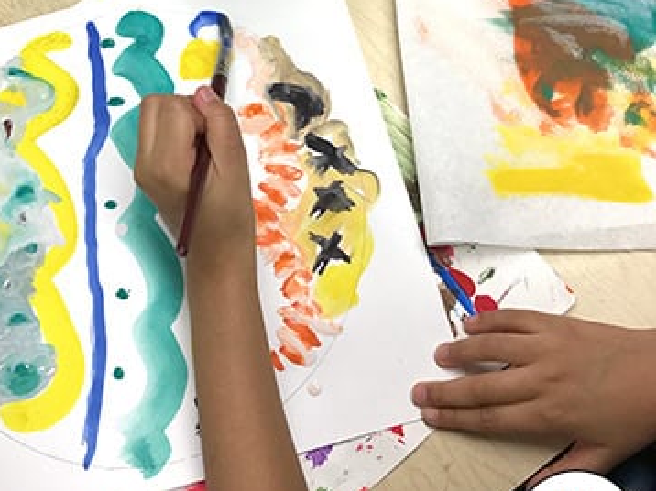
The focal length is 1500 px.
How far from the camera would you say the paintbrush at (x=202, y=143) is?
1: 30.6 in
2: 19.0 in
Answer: 1: 30.6 in
